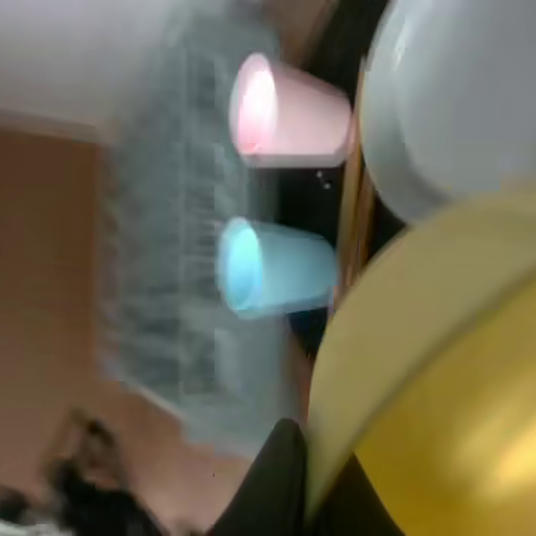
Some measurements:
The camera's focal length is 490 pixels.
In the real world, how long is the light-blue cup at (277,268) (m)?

0.108 m

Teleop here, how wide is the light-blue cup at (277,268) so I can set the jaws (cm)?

7.3 cm

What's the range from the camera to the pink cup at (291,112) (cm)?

36.9 cm

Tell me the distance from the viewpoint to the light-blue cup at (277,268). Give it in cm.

38.0 cm

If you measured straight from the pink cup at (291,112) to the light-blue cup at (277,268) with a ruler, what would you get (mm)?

120 mm

